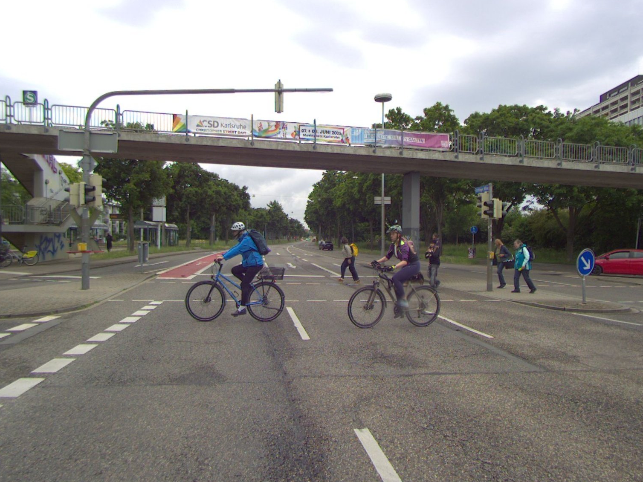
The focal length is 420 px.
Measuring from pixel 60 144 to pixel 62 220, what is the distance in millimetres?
13350

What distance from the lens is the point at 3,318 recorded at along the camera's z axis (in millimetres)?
6947

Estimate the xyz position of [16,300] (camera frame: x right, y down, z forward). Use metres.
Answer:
(-6.42, 1.20, 8.48)

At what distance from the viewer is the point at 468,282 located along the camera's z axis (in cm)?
1508

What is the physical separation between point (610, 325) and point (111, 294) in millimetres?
10511

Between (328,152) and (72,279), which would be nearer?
(72,279)

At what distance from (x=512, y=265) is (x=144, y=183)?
27.4 metres

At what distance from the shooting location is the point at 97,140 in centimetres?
1135

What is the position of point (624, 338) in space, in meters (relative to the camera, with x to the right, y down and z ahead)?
(4.75, 1.47, 6.89)

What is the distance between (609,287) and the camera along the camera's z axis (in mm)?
15145

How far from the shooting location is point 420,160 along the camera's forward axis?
21.3 meters

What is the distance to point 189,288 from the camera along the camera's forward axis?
1141cm

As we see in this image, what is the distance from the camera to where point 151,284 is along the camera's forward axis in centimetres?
1216

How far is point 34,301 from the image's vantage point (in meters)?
8.47

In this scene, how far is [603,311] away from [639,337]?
283 cm

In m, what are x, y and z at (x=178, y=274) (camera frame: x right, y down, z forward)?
(-5.33, 1.18, 15.30)

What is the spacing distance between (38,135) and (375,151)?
14821mm

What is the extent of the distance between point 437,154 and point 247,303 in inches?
610

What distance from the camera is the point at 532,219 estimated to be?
47468 mm

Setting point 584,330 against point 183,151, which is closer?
point 584,330

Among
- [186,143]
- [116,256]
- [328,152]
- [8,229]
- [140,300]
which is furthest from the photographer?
[116,256]

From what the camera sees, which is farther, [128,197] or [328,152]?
[128,197]

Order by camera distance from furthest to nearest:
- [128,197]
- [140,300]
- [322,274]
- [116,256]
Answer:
[128,197] > [116,256] > [322,274] > [140,300]
